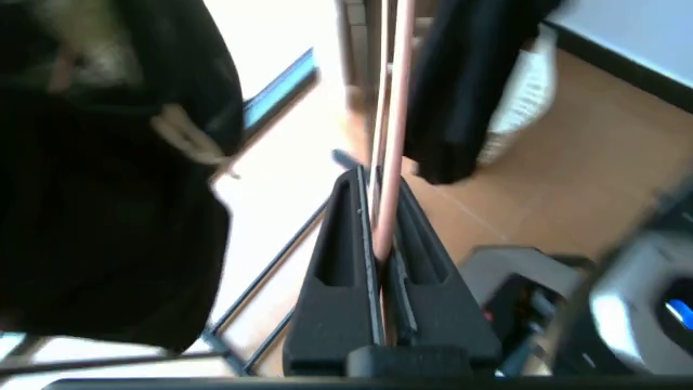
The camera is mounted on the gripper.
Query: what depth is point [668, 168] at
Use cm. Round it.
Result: roughly 123cm
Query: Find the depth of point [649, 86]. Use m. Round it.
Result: roughly 1.32m
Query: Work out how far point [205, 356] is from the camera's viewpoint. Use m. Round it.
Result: roughly 1.05m
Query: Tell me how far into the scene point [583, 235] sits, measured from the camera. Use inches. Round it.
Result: roughly 47in
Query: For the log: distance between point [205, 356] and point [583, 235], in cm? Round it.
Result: roughly 127cm
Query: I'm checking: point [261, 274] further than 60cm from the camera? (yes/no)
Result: yes
